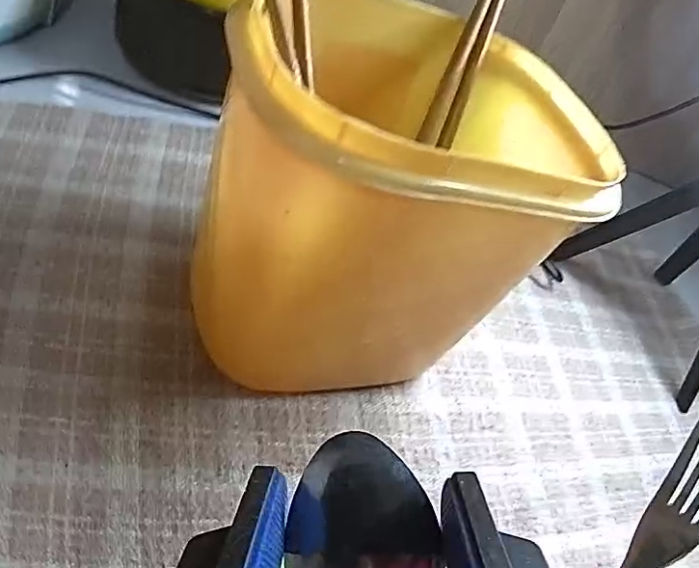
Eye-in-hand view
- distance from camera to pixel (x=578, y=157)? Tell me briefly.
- Measured from the camera, pixel (x=578, y=157) is 229 millimeters away.
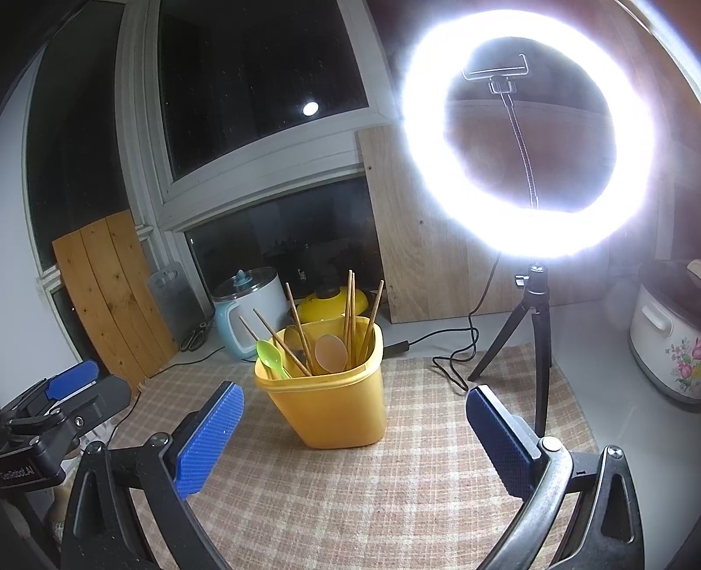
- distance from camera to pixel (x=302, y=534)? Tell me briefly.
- Measured from the camera, pixel (x=302, y=534) is 217 millimeters away.
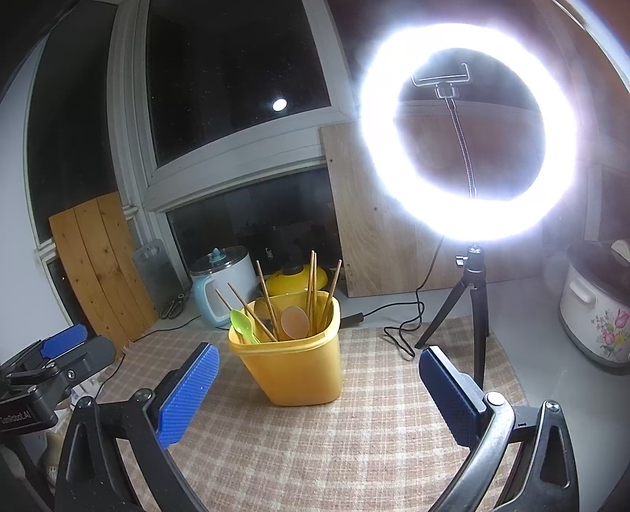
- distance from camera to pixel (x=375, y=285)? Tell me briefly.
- Measured from the camera, pixel (x=375, y=285) is 572 millimeters away.
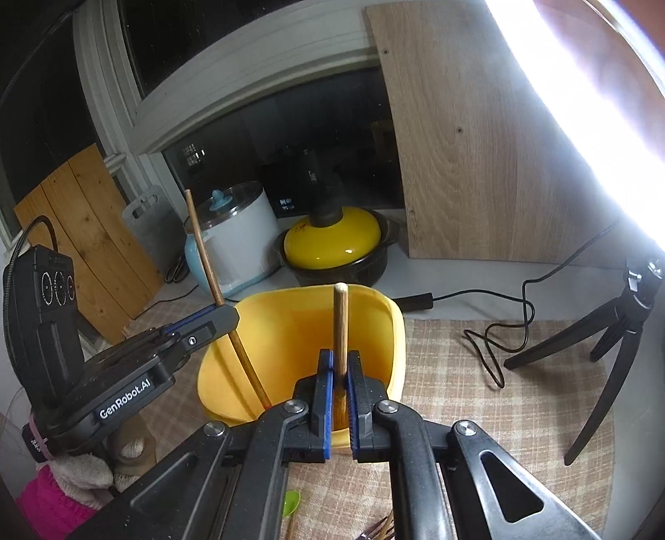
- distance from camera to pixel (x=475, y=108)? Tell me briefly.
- Measured from the camera, pixel (x=475, y=108) is 232 millimeters away.
